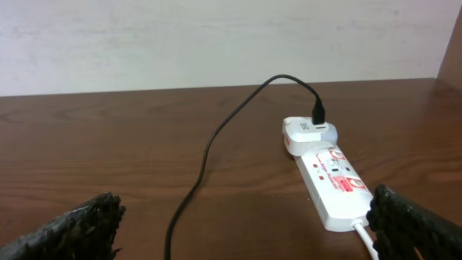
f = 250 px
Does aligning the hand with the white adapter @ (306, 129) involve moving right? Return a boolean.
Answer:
True
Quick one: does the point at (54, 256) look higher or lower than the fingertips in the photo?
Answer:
Lower
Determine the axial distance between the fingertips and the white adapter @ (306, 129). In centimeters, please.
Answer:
25.1
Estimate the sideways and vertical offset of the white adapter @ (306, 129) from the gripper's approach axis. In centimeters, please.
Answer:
9.5 to the right, 8.8 down
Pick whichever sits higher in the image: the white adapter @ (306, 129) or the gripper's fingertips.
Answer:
The white adapter @ (306, 129)
